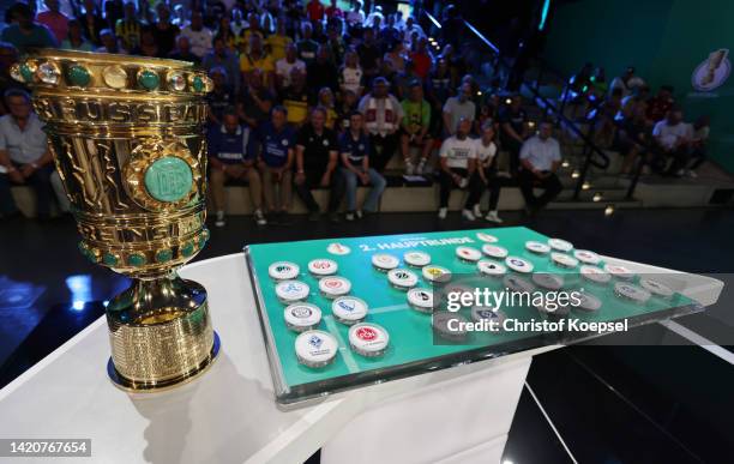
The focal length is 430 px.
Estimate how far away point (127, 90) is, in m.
0.623
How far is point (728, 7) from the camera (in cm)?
313.9
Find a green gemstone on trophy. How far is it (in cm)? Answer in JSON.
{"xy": [168, 179], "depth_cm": 65.8}
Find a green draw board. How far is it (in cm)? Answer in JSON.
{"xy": [417, 324], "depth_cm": 88.4}
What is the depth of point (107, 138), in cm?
63.3
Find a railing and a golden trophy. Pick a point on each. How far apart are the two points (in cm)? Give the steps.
Railing: pixel (551, 107), depth ≈ 436.8 cm
Golden trophy: pixel (136, 198), depth ≈ 65.4 cm
Offset in the image plane ≈ 251.2 cm
Depth offset = 436.8 − 65.4 = 371.4 cm
Distance = √(offset in the image plane² + depth offset²) = √(251.2² + 371.4²) = 448.4 cm
